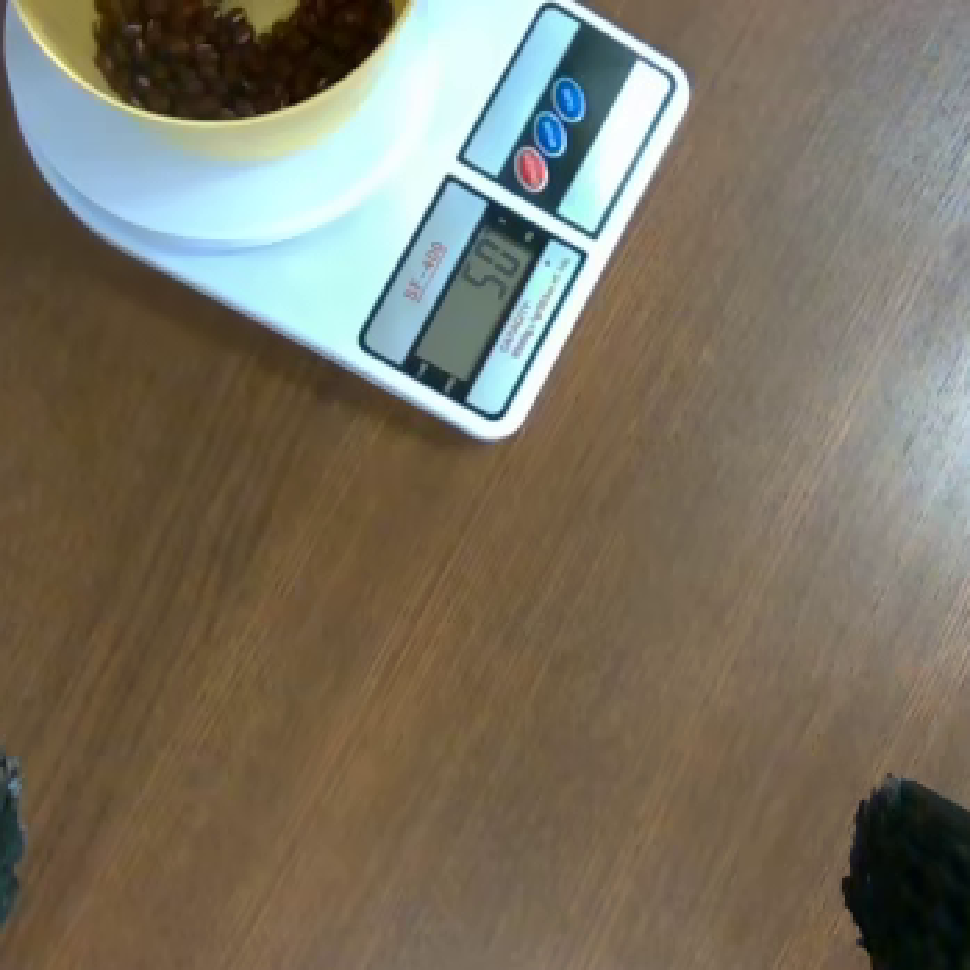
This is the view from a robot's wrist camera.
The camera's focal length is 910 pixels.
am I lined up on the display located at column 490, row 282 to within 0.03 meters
Yes
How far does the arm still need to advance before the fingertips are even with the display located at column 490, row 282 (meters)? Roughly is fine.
0.24
